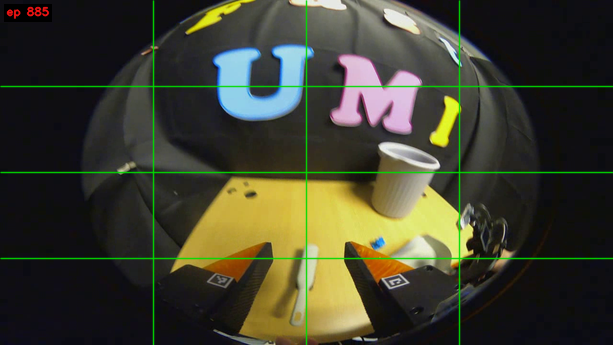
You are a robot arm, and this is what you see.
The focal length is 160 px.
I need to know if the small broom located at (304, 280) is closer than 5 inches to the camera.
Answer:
Nope
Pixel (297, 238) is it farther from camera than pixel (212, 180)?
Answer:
Nope
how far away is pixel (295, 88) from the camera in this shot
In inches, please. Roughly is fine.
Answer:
Approximately 16 inches
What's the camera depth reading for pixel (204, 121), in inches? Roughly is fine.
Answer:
Approximately 17 inches
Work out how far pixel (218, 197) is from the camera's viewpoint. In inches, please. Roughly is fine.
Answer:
Approximately 21 inches
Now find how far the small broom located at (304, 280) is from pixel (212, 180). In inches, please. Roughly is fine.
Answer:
Approximately 23 inches
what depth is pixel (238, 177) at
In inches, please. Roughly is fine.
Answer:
Approximately 24 inches
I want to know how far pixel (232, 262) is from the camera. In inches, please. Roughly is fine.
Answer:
Approximately 4 inches
